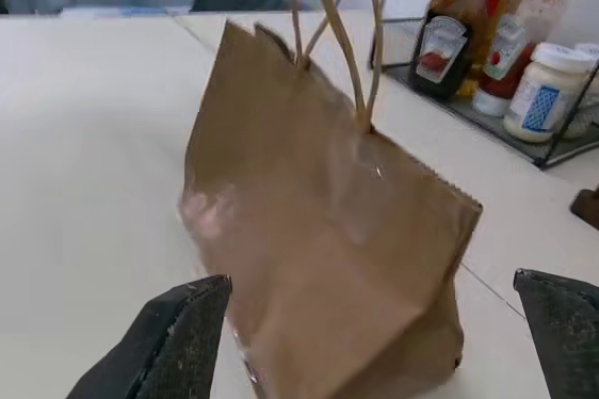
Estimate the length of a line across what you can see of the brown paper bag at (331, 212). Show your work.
Actual size ≈ 22.4 cm
Edges: (255, 33), (410, 396)
Size in pixels = √((410 - 255)² + (396 - 33)²) = 395 px
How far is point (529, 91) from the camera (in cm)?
48.8
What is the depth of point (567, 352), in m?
0.081
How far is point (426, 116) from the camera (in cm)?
53.3
